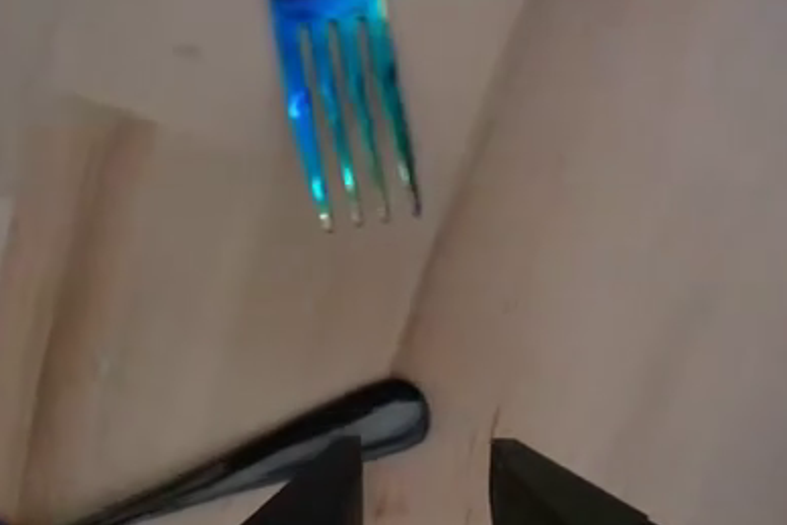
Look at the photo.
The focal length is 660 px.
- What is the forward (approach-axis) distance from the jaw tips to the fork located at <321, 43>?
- about 0.061 metres
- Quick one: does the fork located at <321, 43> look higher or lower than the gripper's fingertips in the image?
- higher
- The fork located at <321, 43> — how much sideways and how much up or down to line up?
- 0.024 metres left / 0.072 metres up
